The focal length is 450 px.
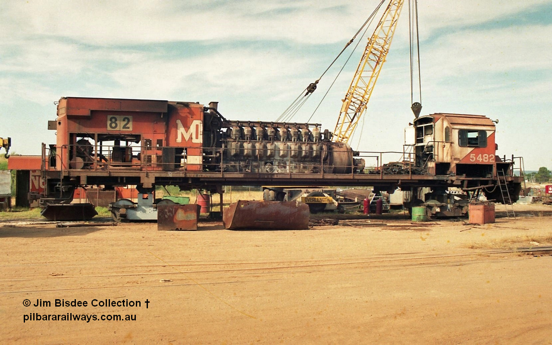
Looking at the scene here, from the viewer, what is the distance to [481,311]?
7023 millimetres

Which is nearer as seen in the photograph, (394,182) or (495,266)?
(495,266)

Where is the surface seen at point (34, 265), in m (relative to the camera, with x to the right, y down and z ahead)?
(-4.99, 1.92, 9.27)

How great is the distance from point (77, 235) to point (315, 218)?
10861 mm

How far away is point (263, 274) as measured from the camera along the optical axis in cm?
891

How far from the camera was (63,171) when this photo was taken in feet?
56.6

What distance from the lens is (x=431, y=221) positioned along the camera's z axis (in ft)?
67.2

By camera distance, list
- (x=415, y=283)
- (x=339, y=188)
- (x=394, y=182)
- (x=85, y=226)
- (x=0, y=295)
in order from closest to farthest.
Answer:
(x=0, y=295) → (x=415, y=283) → (x=85, y=226) → (x=394, y=182) → (x=339, y=188)

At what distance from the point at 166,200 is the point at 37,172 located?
5050 mm

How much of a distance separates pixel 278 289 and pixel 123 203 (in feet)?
37.8

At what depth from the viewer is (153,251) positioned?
1124 cm

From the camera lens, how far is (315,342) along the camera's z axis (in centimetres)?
578

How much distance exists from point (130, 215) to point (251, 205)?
17.0ft

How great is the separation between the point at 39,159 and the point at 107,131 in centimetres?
1185

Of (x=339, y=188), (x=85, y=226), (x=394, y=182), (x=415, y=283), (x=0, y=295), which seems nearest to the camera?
(x=0, y=295)

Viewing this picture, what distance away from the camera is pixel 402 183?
2086 centimetres

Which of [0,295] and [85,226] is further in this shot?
[85,226]

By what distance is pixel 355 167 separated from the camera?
19.7 metres

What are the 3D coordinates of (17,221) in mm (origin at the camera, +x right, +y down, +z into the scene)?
(-10839, 2061, 18828)

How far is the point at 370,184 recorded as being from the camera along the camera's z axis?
20.6m

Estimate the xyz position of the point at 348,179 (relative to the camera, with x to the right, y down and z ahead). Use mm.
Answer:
(3154, 301, 19609)

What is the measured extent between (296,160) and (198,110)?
193 inches

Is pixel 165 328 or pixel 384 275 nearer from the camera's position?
pixel 165 328
